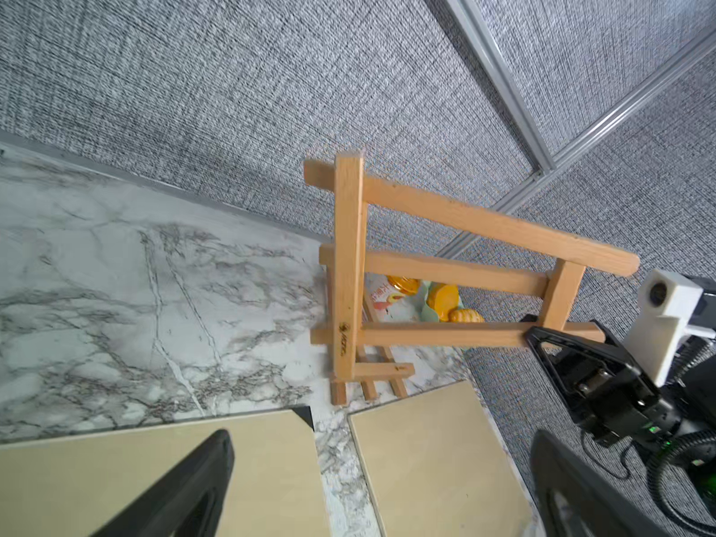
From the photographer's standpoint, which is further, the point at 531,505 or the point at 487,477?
the point at 487,477

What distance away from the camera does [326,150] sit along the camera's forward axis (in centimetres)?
59.3

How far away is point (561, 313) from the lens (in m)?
0.246

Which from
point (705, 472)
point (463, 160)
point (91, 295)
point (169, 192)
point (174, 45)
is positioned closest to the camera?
point (705, 472)

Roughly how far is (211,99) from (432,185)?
0.512m

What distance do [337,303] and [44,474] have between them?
27.0cm

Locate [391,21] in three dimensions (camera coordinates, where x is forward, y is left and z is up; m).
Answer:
(0.457, -0.053, 0.349)

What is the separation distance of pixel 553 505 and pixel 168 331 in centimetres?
41.2

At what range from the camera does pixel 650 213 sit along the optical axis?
2.189 feet

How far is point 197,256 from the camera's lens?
1.514 ft

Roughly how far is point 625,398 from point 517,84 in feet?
1.955

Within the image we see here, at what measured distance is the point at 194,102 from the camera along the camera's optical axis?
456mm

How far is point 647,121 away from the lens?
698mm

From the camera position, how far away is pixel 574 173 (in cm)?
79.1

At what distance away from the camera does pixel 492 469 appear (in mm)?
647

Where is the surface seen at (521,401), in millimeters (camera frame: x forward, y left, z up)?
(800, -454, -345)

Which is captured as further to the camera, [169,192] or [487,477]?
[487,477]

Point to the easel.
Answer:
(447,272)
